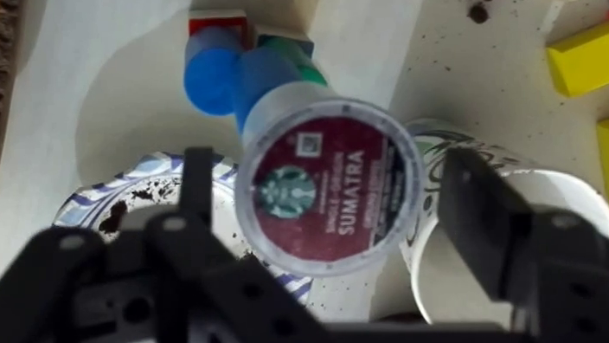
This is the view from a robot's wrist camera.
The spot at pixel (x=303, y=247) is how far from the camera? 182mm.
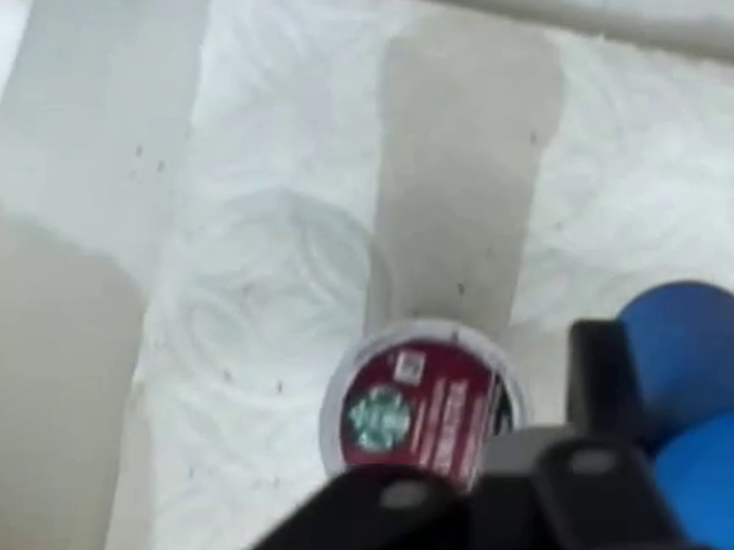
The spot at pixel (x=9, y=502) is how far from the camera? 343mm.
